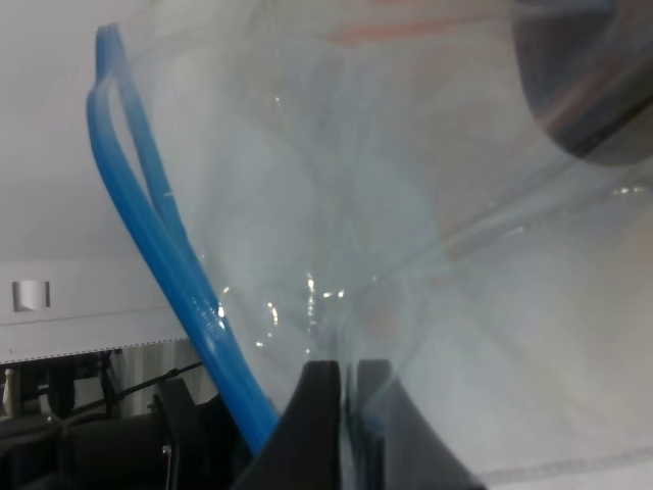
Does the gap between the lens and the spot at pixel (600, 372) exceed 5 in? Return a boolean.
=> True
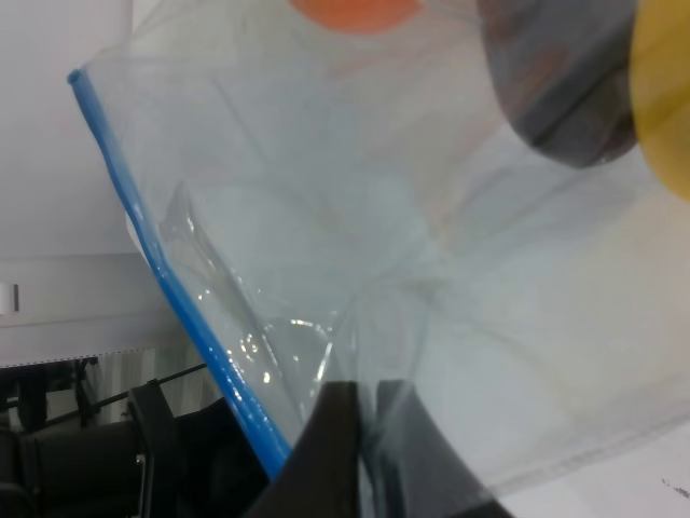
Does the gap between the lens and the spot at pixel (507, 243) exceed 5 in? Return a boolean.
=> True
